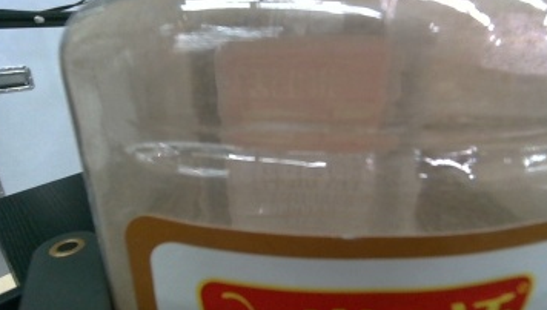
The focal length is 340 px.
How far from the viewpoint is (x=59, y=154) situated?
1684mm

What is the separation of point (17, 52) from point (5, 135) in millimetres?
375

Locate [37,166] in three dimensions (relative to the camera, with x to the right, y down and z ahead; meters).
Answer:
(-1.149, 0.056, 1.641)

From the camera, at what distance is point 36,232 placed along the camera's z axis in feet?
0.973

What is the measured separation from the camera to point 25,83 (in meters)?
1.512

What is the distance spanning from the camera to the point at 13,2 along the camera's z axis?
1423 mm

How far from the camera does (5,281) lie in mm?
539

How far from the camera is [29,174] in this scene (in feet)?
5.351

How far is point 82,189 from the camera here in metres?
0.351

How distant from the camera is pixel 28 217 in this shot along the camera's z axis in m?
0.310

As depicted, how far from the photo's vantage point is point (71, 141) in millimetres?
1699

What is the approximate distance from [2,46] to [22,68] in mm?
104

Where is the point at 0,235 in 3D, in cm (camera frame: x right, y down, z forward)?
(-23.3, 6.9, 28.8)

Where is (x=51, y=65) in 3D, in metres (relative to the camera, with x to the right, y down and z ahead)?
(-1.032, -0.419, 1.562)

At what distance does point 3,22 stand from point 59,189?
0.793 metres
